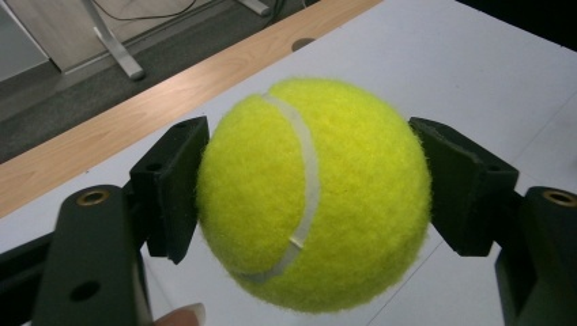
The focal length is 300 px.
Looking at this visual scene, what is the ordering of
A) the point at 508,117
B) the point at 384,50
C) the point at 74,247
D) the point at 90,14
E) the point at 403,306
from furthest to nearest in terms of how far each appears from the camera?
the point at 90,14
the point at 384,50
the point at 508,117
the point at 403,306
the point at 74,247

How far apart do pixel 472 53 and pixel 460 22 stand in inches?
3.08

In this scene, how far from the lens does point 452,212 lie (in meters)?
0.086

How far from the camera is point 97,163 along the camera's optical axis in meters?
0.356

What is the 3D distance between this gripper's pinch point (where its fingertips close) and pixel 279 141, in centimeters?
3.2

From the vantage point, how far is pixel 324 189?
7.2 centimetres

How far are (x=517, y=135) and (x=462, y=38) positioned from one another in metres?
0.186

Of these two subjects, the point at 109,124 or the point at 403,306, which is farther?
the point at 109,124

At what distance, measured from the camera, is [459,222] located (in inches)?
3.27

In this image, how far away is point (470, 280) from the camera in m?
0.252

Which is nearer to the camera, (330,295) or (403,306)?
(330,295)

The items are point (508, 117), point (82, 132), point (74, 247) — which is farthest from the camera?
point (82, 132)

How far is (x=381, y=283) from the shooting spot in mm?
79

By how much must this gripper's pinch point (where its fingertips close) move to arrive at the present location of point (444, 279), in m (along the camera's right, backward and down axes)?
(0.130, -0.146, 0.105)

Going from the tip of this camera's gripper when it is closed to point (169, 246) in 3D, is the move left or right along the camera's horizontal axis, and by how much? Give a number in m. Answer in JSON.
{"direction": "left", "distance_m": 0.037}

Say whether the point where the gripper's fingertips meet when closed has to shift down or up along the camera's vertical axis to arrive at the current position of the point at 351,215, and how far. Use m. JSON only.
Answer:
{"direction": "down", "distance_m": 0.017}

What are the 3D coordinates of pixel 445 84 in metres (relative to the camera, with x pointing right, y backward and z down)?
(0.206, -0.386, -0.103)

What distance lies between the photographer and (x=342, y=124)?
77mm

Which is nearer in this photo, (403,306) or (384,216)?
(384,216)

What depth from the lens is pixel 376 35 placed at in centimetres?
44.7

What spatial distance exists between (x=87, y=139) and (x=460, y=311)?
1.472ft

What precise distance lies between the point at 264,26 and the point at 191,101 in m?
1.407

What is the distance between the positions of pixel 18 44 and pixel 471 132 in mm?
1752

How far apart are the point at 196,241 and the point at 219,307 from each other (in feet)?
0.209

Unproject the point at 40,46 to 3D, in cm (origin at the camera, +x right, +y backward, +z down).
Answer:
(-117.8, -139.0, -55.3)

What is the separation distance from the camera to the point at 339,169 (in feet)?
0.239

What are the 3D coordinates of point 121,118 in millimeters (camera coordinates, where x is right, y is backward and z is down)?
(-224, -395, -60)
